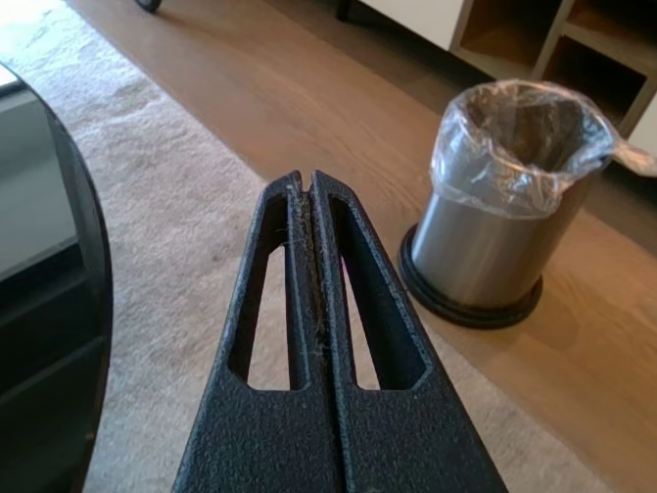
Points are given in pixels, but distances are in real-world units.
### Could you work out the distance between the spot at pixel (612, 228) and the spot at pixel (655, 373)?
Best guess: 28.9 cm.

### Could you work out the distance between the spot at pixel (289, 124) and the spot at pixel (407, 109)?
Best guess: 26.2 cm.

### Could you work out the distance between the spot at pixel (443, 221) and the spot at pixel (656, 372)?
Best guess: 39.1 cm.

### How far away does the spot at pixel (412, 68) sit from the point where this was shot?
147.9 cm, roughly.

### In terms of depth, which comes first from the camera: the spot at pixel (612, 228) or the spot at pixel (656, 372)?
The spot at pixel (656, 372) is closest.

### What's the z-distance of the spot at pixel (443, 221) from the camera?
Looks like 93.4 cm.

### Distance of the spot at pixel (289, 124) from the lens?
About 128.8 cm from the camera.

